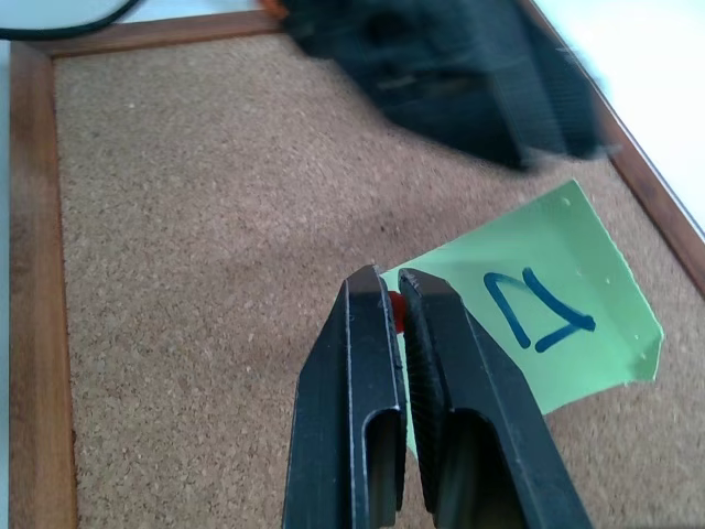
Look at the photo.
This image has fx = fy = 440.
What is the distance between the camera and the surface at <628, 484>? Answer in mm. Format: JSON Answer: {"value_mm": 160}
The green note at pixel <539, 309> is how far from the camera? Answer in mm. Format: JSON Answer: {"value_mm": 136}
how far away is the surface at <50, 499> from the camera in this shot
Answer in mm. Format: JSON Answer: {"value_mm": 137}
Check the photo: how much farther is the surface at <104, 92> than the surface at <293, 276>? Answer in mm. Format: JSON Answer: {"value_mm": 35}
Along the viewing direction, how far away is the surface at <266, 92>? Answer in mm. Format: JSON Answer: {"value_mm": 228}
What distance is there between the surface at <104, 92> and the surface at <293, 276>? Answer in mm. Format: JSON Answer: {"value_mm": 141}
Using depth, how far is the surface at <50, 499> from the surface at <266, 92>? Answer in mm. Format: JSON Answer: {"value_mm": 197}
Camera-to-surface at <683, 400> range? Answer in mm. Format: JSON Answer: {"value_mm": 177}
